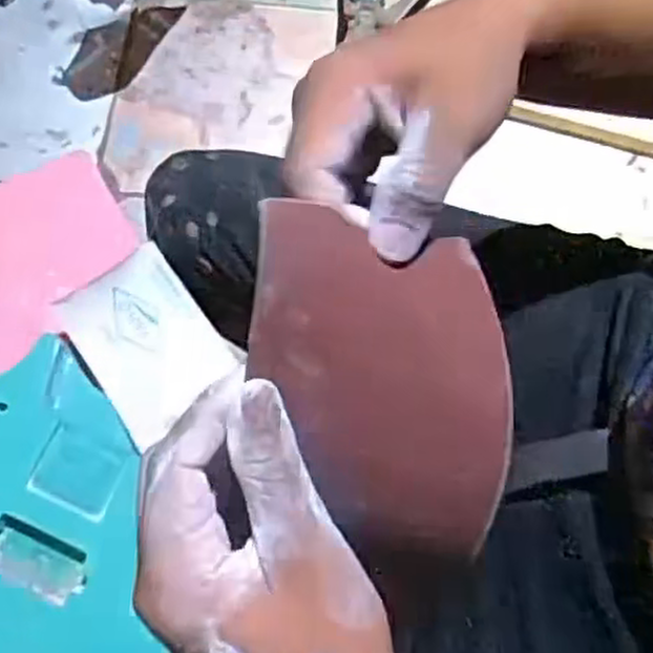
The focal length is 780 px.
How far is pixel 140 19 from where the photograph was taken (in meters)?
1.272

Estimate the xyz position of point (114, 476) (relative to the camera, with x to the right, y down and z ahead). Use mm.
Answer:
(-162, 109, 608)

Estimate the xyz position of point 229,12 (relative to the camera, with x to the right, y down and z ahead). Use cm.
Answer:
(-17.1, -55.3, 128.2)

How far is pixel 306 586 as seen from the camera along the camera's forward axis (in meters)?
0.267

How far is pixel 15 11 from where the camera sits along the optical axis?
50.10 inches

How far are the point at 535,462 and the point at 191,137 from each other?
89.9 centimetres

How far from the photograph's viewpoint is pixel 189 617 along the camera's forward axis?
25.6cm

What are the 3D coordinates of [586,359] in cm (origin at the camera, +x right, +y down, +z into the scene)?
(16.3, 1.7, 51.0)

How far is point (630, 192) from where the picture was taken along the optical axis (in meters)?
1.266

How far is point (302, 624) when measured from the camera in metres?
0.263

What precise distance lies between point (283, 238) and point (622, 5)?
197 mm

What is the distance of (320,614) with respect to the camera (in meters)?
0.266

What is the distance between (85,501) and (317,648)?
0.385m

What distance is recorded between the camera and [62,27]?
1283mm

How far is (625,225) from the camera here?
1.283 metres
